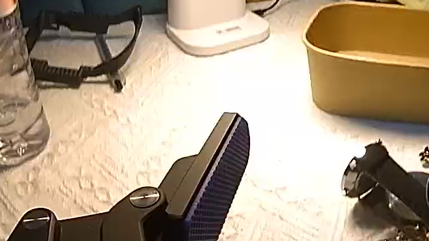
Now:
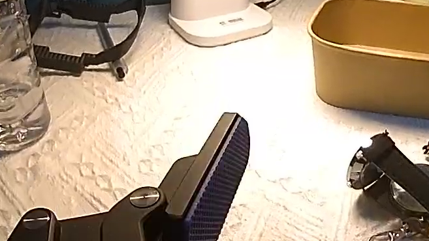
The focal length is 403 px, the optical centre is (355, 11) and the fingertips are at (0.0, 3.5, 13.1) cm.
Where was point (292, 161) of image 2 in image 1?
[288, 170]
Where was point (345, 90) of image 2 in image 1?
[341, 97]
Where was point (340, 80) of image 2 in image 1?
[336, 88]
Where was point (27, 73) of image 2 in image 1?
[25, 87]
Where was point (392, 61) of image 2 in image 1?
[387, 68]
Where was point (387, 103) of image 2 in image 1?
[384, 110]
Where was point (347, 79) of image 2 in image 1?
[343, 87]
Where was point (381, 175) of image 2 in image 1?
[376, 184]
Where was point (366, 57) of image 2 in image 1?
[362, 65]
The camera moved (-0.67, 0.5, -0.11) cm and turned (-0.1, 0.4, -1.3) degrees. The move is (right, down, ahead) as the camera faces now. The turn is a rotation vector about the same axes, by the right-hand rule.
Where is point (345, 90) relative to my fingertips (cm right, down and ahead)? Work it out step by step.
In image 1: (341, 97)
Lens distortion: small
Corrected for the turn = (341, 97) rotated by (0.1, -0.4, 1.3) degrees = (336, 96)
Shift in x = 336 - 345 = -9 px, too small to triangulate
Estimated depth ≈ 30.3 cm
Right of the camera = (x - centre x) * depth / focal length = (345 - 355) * 30.3 / 403 = -0.8 cm
Down from the camera = (y - centre y) * depth / focal length = (90 - 11) * 30.3 / 403 = 5.9 cm
From the fingertips = (right, down, depth) - fingertips = (-0.8, 5.9, 30.3) - (0.0, 3.5, 13.1) = (-0.8, 2.4, 17.2) cm
Between the fingers? no
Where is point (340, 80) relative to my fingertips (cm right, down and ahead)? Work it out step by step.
In image 1: (336, 88)
Lens distortion: small
Corrected for the turn = (336, 88) rotated by (0.1, -0.4, 1.3) degrees = (331, 87)
Shift in x = 331 - 340 = -9 px, too small to triangulate
Estimated depth ≈ 30.1 cm
Right of the camera = (x - centre x) * depth / focal length = (340 - 355) * 30.1 / 403 = -1.1 cm
Down from the camera = (y - centre y) * depth / focal length = (80 - 11) * 30.1 / 403 = 5.2 cm
From the fingertips = (right, down, depth) - fingertips = (-1.1, 5.2, 30.1) - (0.0, 3.5, 13.1) = (-1.1, 1.7, 17.0) cm
Between the fingers? no
